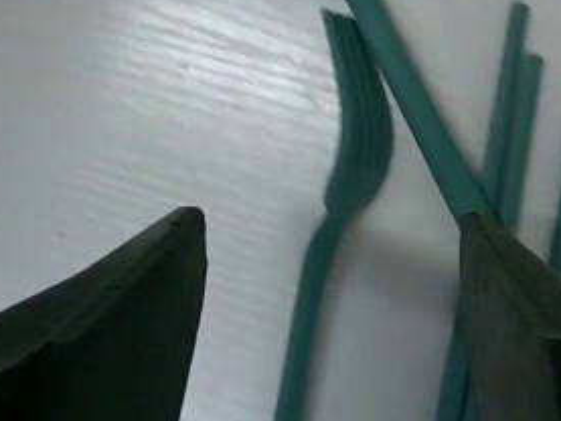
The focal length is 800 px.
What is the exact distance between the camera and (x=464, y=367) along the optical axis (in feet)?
0.638

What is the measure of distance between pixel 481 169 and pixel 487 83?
0.069 feet

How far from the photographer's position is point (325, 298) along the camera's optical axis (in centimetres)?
20.3

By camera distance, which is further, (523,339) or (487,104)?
(487,104)

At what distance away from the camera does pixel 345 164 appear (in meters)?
0.197

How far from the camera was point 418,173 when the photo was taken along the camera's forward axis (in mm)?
195

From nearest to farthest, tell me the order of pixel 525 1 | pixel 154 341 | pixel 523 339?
pixel 523 339
pixel 154 341
pixel 525 1

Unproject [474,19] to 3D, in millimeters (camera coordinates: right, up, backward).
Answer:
(48, 47, -188)

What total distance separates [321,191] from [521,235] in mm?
51

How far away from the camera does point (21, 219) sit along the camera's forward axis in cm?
22.0

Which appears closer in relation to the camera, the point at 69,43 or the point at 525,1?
the point at 525,1

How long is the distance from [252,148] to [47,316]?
112 mm

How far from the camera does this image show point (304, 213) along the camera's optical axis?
0.664 ft

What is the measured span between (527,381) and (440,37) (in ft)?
0.400

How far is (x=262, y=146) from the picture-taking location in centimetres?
20.3

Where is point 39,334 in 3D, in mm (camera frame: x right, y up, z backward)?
(-26, -13, -92)

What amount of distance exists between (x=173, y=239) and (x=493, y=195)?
9.2 centimetres

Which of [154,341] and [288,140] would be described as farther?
[288,140]

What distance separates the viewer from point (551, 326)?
8.8 centimetres

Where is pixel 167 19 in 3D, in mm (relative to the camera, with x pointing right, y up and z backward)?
(-29, 50, -206)

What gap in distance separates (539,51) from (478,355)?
0.312ft

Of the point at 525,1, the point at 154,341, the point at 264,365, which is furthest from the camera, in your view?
the point at 264,365

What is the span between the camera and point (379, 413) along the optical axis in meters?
0.203
